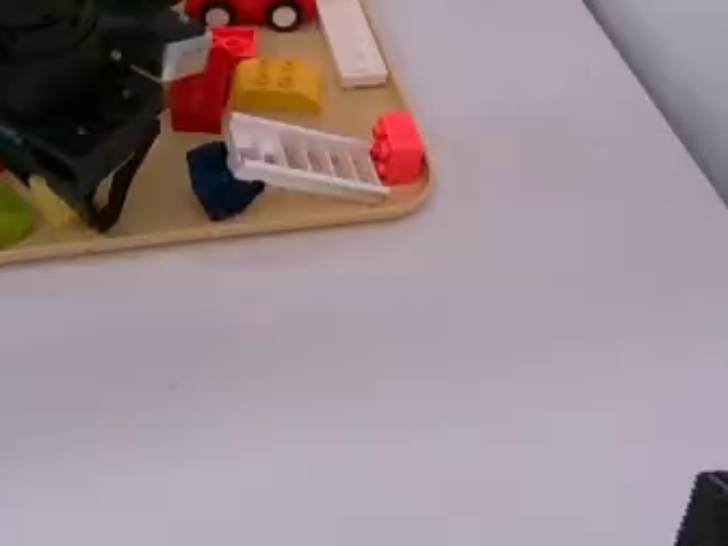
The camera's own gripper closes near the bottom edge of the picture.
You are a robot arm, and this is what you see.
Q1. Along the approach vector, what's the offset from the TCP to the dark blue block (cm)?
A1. Estimated 36.7 cm.

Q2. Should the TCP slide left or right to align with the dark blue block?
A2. I'd say left.

